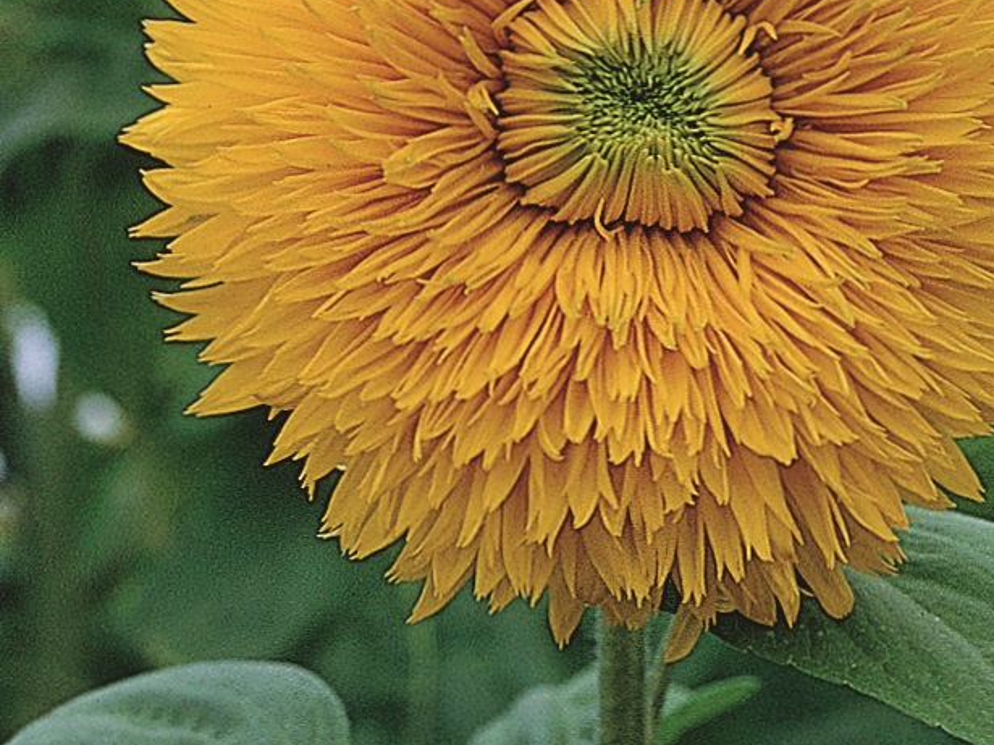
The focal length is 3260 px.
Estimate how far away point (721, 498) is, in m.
0.514
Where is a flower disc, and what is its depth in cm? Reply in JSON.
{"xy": [626, 139], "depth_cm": 54.8}
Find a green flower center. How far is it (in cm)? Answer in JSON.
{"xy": [635, 105], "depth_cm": 55.2}
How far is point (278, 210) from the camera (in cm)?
52.7
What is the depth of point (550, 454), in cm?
51.6
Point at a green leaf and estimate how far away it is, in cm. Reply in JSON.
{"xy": [978, 658], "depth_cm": 54.6}
